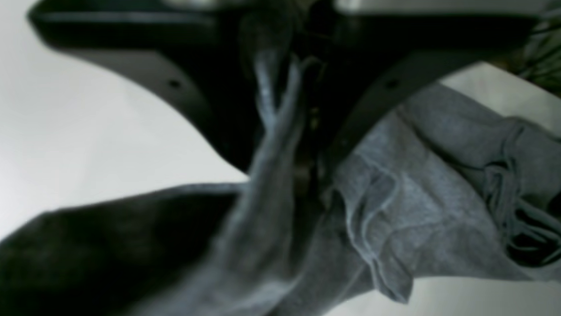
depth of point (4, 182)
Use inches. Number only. 6.1
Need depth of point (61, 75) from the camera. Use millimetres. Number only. 159
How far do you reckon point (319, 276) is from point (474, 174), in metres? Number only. 0.167
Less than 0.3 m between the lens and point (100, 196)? yes
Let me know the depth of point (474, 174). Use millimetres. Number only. 242
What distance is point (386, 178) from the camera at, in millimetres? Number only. 210
